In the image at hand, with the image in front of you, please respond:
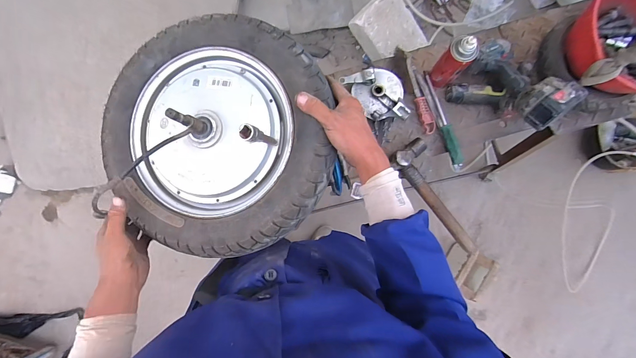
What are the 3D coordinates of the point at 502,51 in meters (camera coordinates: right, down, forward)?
(0.443, -0.305, 0.729)

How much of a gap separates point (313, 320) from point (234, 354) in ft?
0.260

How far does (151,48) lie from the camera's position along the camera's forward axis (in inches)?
19.26

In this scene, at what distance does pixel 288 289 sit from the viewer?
0.351 m

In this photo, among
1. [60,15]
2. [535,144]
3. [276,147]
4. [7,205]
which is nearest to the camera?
[276,147]

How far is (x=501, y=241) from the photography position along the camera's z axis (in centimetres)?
154.1

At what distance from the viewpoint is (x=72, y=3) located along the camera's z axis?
4.256ft

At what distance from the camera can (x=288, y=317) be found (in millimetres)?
297

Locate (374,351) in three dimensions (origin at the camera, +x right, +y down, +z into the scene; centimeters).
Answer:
(5.0, 15.3, 26.5)

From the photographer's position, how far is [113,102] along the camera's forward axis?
0.493 meters

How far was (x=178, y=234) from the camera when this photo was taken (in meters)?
0.461

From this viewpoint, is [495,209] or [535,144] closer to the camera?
[535,144]

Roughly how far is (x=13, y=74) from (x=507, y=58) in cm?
198.0

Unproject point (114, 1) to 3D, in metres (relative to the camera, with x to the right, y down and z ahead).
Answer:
(-0.904, -0.785, 1.324)

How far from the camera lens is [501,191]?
1636 millimetres

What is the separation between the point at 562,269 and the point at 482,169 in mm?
584

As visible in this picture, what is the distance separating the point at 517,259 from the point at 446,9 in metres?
1.338

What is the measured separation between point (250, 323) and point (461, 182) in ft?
4.984

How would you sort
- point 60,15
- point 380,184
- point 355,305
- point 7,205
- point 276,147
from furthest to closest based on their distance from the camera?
point 7,205 → point 60,15 → point 276,147 → point 380,184 → point 355,305

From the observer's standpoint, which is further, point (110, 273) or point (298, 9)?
point (298, 9)

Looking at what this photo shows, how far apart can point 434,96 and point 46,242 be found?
186.6cm

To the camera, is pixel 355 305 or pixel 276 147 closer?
pixel 355 305

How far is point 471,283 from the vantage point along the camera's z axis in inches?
55.72
